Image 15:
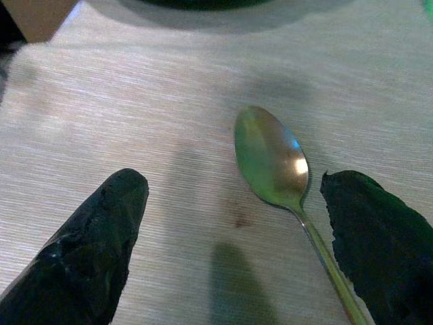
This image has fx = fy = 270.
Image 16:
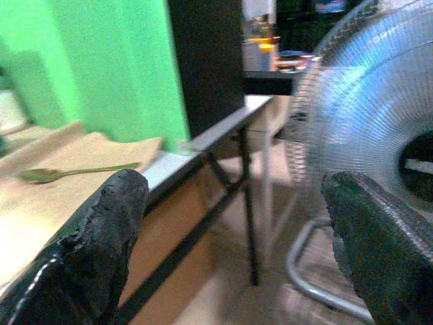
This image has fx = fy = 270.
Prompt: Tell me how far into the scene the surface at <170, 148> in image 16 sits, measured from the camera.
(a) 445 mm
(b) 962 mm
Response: a

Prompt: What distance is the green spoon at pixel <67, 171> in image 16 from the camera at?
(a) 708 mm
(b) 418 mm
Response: b

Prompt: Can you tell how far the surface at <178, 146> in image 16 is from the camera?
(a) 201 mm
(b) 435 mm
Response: b

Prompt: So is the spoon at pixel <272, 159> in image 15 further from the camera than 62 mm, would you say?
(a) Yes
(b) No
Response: a

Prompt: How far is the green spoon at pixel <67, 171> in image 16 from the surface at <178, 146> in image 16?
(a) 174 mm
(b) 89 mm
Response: a

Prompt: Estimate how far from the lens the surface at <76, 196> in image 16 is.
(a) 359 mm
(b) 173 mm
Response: a

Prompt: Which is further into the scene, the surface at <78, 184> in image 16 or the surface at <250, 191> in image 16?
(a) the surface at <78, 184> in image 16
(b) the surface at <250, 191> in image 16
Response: b

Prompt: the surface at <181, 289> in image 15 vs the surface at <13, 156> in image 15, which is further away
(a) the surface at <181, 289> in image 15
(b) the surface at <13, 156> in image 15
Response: b

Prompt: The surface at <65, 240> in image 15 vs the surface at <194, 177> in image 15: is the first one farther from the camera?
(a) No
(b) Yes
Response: a

